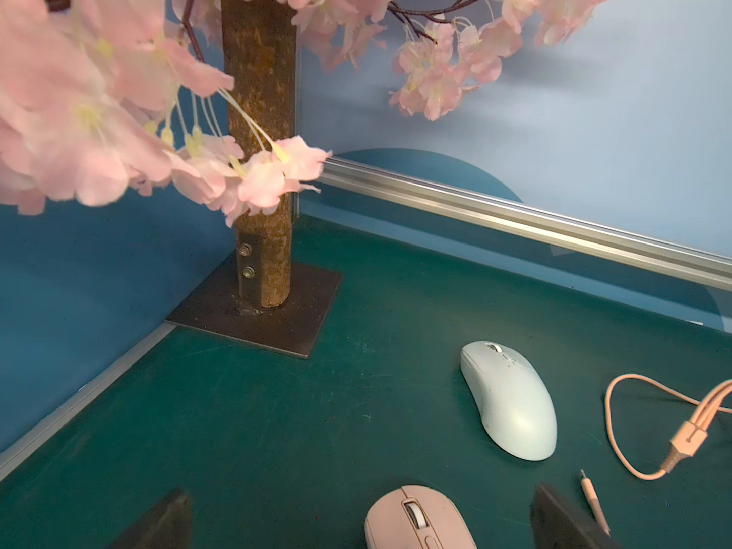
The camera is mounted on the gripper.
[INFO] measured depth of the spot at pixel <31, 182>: 4 inches
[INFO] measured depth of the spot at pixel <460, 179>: 19 inches
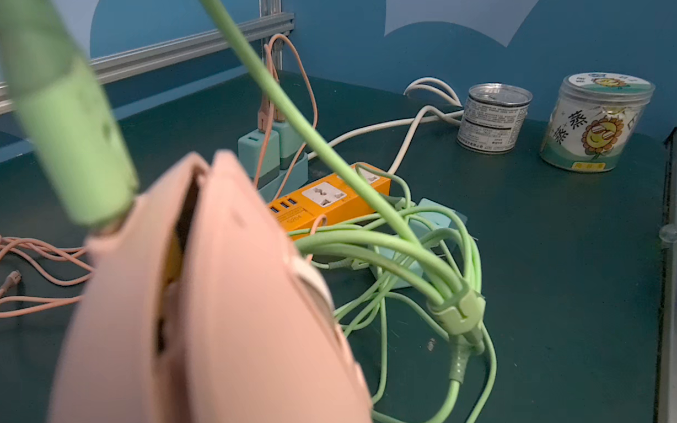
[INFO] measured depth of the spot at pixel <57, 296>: 10 inches
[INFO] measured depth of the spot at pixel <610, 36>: 23 inches
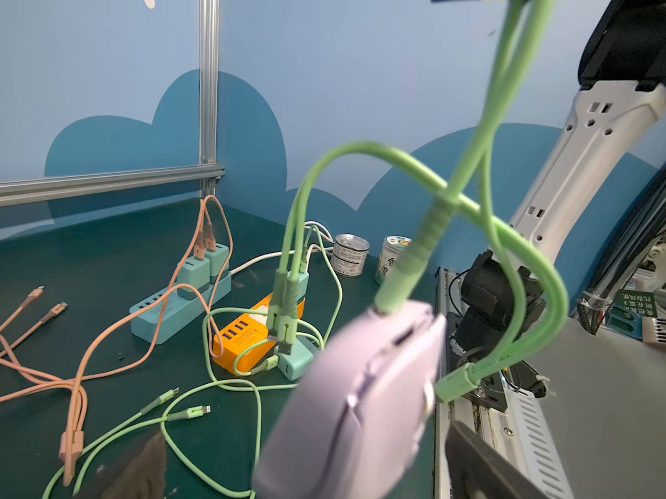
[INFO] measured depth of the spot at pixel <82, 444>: 8 inches
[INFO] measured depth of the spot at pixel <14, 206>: 16 inches
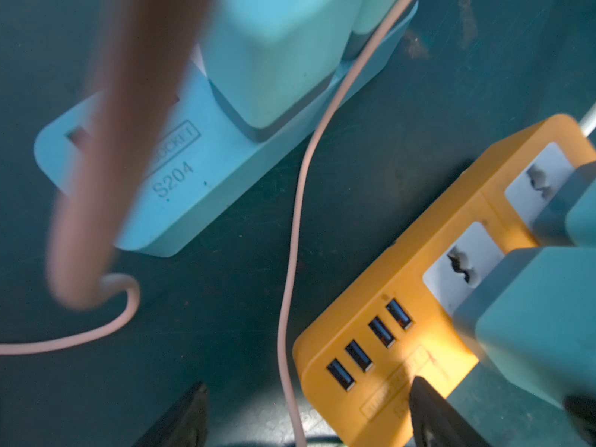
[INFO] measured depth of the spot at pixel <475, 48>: 6 inches
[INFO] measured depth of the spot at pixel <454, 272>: 4 inches
